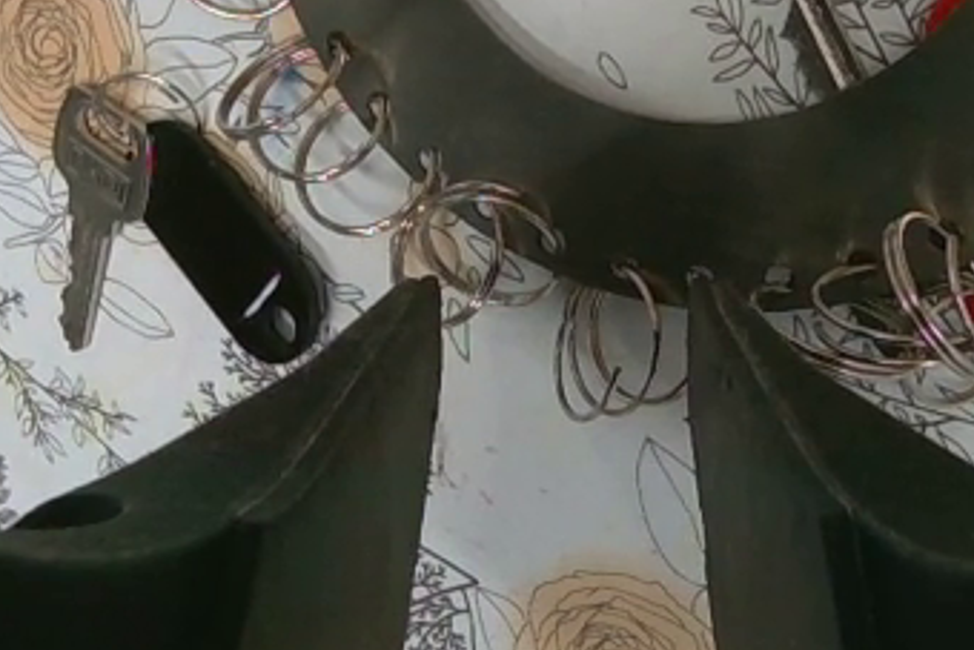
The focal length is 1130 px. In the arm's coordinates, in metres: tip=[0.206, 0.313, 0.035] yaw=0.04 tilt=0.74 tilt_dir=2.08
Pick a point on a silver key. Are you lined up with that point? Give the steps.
Silver key: pixel (101, 144)
Where the gripper would land if lowered straight down: (610, 262)
Offset right in the picture ~ -0.096 m
Offset up in the picture ~ 0.010 m
Picture right, in the arm's axes = (cos(yaw), sin(yaw)) = (cos(0.04), sin(0.04)) = (0.999, 0.040)
Picture up, in the arm's axes = (-sin(yaw), cos(yaw)) = (-0.040, 0.999)
Move = offset right * picture right + offset up * picture up = -0.096 * (0.999, 0.040) + 0.010 * (-0.040, 0.999) = (-0.096, 0.006) m
New position = tip + move = (0.206, 0.313) + (-0.096, 0.006) = (0.110, 0.319) m
Length of the move = sqrt((-0.096)**2 + 0.006**2) = 0.096 m
Lined up (within 0.02 m)? 0.096 >= 0.02, so no
